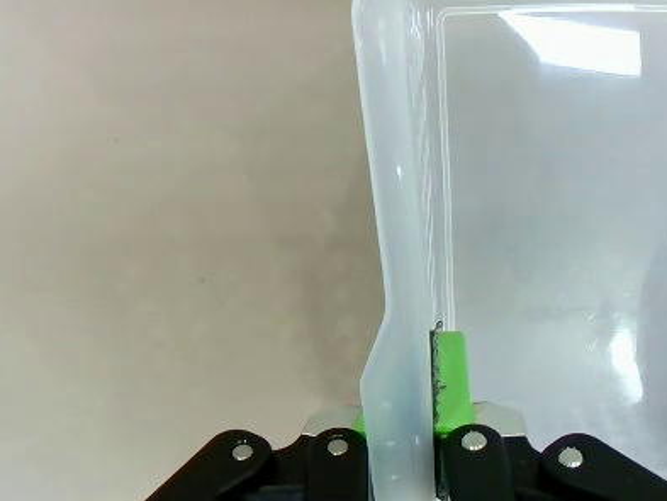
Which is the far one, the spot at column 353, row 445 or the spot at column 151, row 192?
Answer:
spot at column 151, row 192
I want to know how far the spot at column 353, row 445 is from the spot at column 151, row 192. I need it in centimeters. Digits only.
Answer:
11.3
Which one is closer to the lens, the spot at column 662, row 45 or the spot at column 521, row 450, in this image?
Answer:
spot at column 521, row 450
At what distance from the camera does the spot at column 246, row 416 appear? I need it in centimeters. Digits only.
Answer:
22.6
